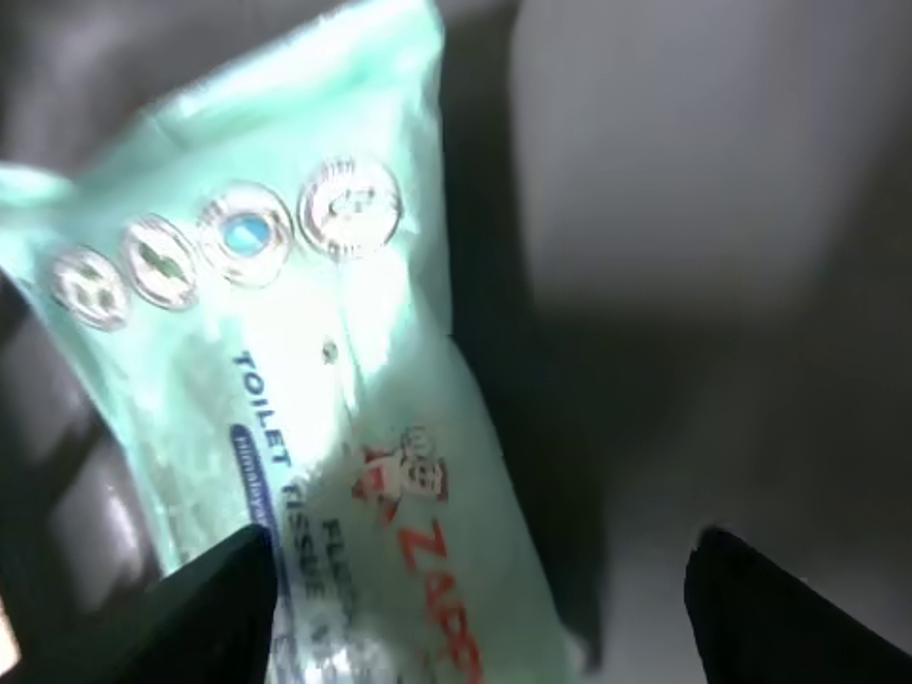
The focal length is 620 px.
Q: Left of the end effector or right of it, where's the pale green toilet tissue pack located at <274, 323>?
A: left
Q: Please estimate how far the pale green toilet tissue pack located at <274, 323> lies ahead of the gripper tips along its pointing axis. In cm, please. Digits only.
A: 1.1
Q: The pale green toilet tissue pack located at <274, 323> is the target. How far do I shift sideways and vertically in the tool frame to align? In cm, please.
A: 2.9 left, then 3.5 up
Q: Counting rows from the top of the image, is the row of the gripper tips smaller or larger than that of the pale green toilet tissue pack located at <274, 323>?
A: larger
